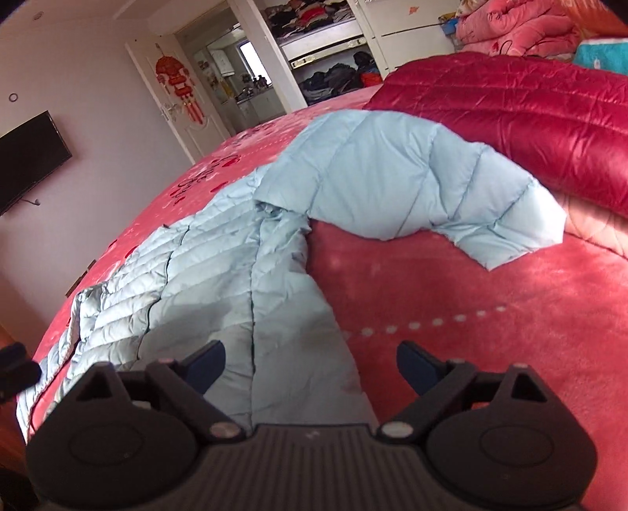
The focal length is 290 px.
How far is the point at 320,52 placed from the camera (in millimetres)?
1830

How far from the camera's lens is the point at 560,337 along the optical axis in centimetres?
12.9

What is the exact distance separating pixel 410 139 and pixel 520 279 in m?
0.143

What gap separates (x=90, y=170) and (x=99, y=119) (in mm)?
432

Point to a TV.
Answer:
(28,157)

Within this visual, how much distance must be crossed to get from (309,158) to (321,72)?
2349 mm

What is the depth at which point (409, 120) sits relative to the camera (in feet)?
0.711

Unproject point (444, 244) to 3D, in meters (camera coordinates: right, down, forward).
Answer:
(0.112, -0.026, 0.233)

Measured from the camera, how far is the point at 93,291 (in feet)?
1.254

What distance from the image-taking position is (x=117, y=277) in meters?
0.403

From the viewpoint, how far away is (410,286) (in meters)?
0.214

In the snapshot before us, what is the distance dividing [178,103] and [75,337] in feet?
8.330

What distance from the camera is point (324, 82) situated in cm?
205.4

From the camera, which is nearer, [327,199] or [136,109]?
[327,199]

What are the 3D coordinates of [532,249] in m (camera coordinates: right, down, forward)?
(0.172, -0.020, 0.184)

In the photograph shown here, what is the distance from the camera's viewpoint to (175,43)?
2037 millimetres

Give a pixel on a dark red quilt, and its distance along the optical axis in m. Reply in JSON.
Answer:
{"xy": [530, 114], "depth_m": 0.152}

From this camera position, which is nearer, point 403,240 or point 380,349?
point 380,349

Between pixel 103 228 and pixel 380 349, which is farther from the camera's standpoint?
pixel 103 228
